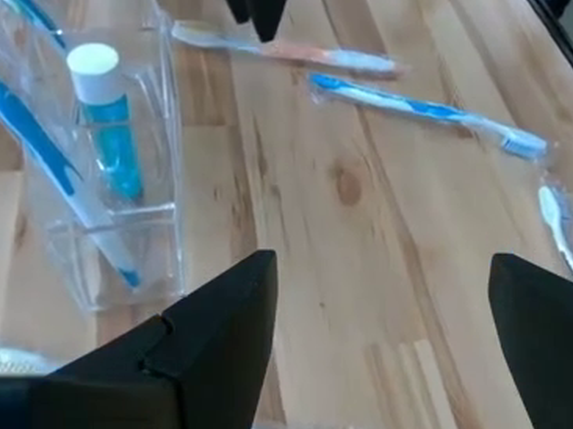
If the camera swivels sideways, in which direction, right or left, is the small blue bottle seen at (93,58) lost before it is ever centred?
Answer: right
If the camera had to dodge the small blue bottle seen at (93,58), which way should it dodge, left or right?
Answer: right
